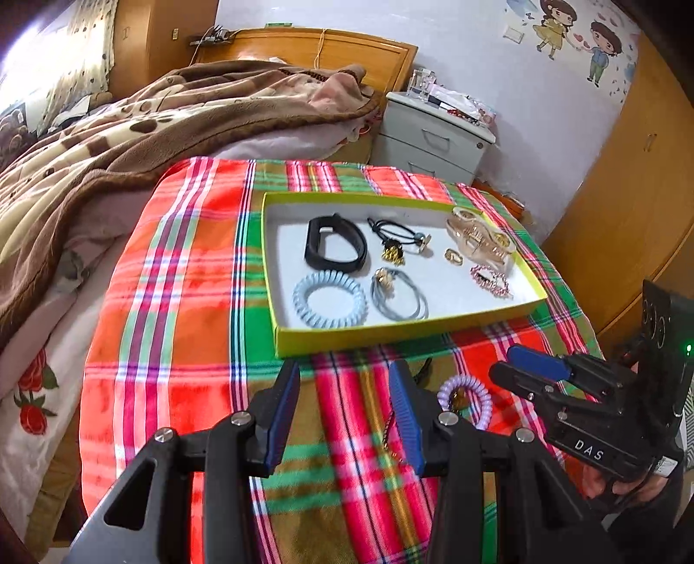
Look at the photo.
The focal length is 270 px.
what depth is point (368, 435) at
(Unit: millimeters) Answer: Close to 149mm.
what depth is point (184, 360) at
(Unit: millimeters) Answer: Close to 147mm.
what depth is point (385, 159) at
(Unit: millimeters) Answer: Close to 881mm.
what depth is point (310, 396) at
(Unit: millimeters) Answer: Close to 155mm.
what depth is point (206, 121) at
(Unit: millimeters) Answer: Close to 378mm.
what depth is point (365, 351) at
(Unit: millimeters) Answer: Close to 184mm.
